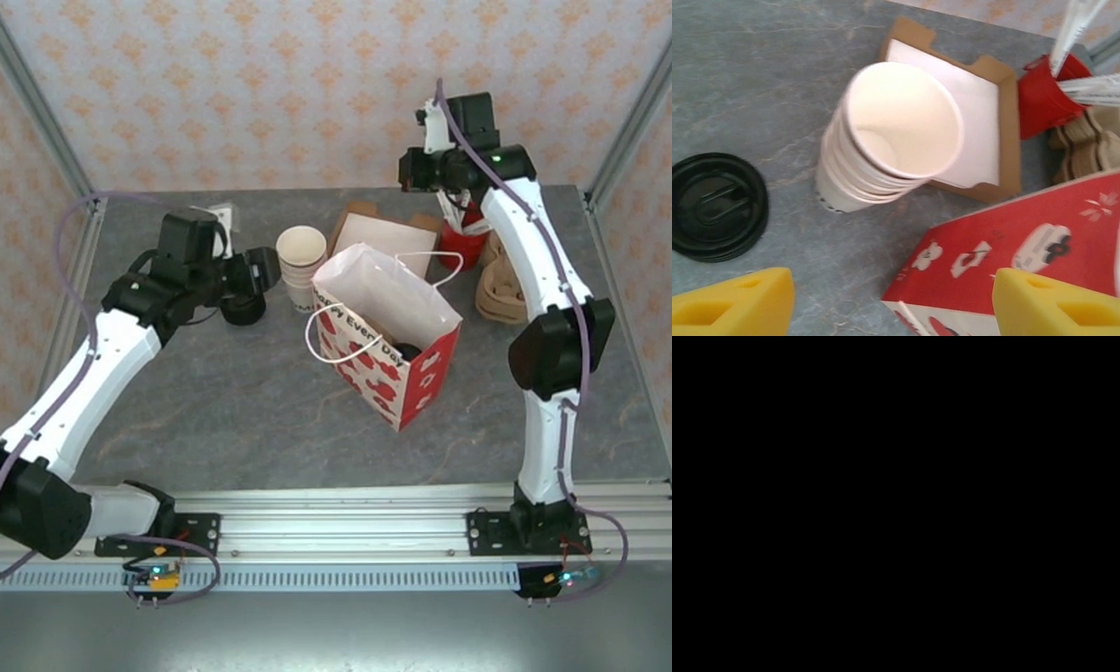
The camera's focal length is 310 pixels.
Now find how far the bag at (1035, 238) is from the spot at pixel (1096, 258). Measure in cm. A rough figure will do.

5

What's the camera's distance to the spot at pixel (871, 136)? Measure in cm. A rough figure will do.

29

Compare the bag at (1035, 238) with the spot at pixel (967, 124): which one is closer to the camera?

bag at (1035, 238)

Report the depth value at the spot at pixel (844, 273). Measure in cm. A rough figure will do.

33

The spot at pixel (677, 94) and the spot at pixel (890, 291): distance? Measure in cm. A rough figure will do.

31

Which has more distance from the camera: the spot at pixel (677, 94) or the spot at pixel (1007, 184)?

spot at pixel (1007, 184)

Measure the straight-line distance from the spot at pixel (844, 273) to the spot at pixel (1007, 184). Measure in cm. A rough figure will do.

25

